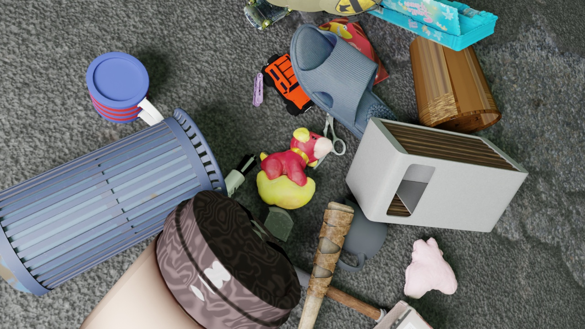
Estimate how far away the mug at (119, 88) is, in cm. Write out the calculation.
Endpoints: (89, 64), (163, 119)
Real span ≈ 12.4 cm
Apparent span = √((163 - 89)² + (119 - 64)²) = 92 px
Focal length ≈ 420 px
Depth = focal length × real span / apparent span = 420 × 12.4 / 92 = 56.6 cm
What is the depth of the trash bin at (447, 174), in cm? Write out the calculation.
Endpoints: (350, 165), (514, 195)
Real span ≈ 26.3 cm
Apparent span = √((514 - 350)² + (195 - 165)²) = 167 px
Depth = focal length × real span / apparent span = 420 × 26.3 / 167 = 66.1 cm
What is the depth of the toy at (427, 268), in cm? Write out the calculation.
Endpoints: (419, 239), (419, 298)
Real span ≈ 9.8 cm
Apparent span = 298 - 239 = 59 px
Depth = focal length × real span / apparent span = 420 × 9.8 / 59 = 69.8 cm
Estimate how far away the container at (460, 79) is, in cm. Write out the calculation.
Endpoints: (469, 46), (468, 133)
Real span ≈ 15.4 cm
Apparent span = √((469 - 468)² + (133 - 46)²) = 87 px
Depth = focal length × real span / apparent span = 420 × 15.4 / 87 = 74.3 cm
